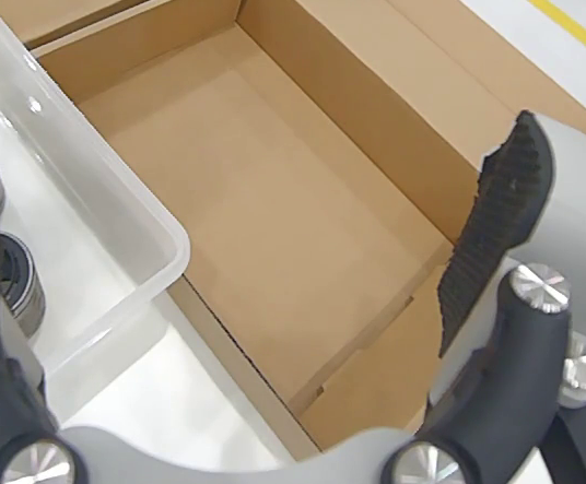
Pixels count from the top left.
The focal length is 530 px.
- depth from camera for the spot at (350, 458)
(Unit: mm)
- 69 mm
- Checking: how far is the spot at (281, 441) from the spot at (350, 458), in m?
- 0.304 m
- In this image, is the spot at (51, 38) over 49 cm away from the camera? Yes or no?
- no
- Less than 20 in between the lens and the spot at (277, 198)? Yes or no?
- yes
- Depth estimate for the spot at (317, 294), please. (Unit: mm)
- 397 mm
